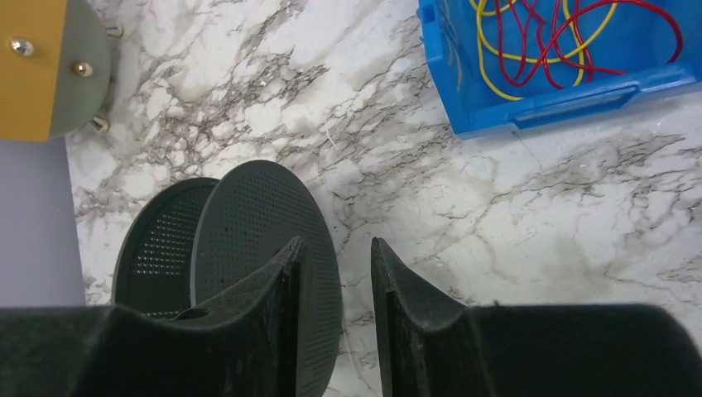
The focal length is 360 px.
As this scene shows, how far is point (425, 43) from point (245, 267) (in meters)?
0.184

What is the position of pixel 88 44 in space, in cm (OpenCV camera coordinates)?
(-38.2, -22.6, 51.2)

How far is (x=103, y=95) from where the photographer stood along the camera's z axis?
0.549 meters

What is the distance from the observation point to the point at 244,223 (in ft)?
0.805

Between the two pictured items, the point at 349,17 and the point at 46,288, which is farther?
the point at 46,288

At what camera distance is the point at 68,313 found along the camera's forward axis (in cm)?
3.3

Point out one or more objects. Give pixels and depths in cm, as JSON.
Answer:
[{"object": "blue bin", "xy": [563, 102], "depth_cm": 23.9}, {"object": "spool", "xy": [249, 224], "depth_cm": 24.9}]

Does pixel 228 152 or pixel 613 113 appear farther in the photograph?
pixel 228 152

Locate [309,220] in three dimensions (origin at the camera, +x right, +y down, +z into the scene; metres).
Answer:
(-0.037, 0.016, 0.300)

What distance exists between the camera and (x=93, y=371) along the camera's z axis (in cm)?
3.1

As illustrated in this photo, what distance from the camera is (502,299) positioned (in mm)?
304

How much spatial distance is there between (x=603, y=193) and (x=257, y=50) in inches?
15.39

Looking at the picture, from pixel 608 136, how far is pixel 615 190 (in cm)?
4.2

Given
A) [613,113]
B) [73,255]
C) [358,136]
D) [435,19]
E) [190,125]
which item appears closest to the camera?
[435,19]

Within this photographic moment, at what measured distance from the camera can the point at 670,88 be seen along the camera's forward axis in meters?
0.216

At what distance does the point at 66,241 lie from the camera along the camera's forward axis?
2.104 ft

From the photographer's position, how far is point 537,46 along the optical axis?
288 mm

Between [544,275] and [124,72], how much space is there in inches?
25.28
